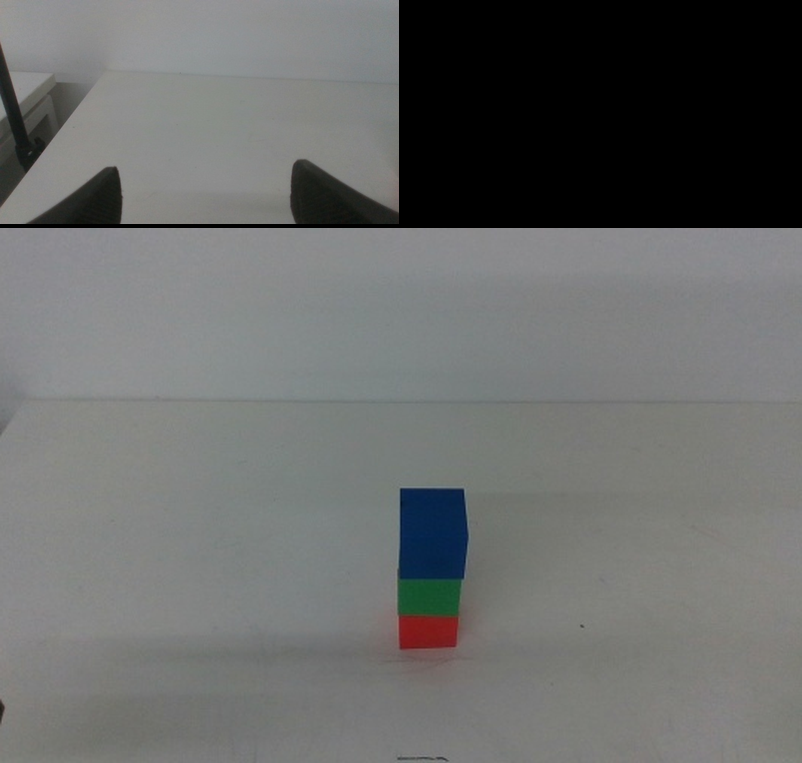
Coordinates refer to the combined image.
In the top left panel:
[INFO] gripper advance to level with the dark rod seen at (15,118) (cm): 28.9
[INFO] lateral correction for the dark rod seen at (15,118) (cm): left 27.5
